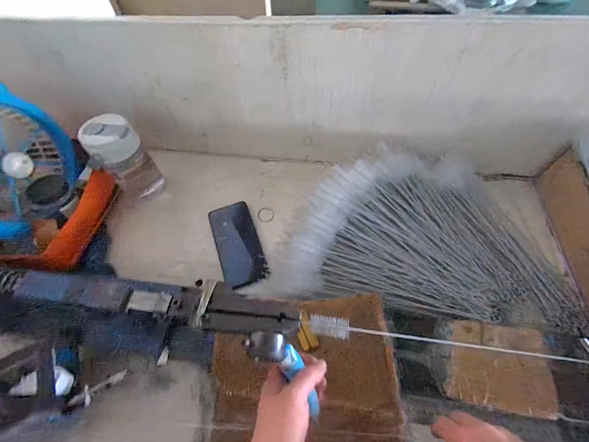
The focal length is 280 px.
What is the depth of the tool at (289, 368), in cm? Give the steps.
Opposite edges: (247, 337), (320, 410)
True size parallel to the image plane: about 11.3 cm
Size in pixels = sqrt((320 - 247)^2 + (410 - 337)^2) = 103 px
Depth = focal length * true size / size in pixels = 280 * 11.3 / 103 = 30.7 cm
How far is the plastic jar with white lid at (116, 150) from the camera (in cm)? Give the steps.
Opposite edges: (94, 116), (151, 195)
True size parallel to the image plane: about 18.2 cm
Size in pixels = sqrt((151 - 94)^2 + (195 - 116)^2) = 97 px
Depth = focal length * true size / size in pixels = 280 * 18.2 / 97 = 52.5 cm
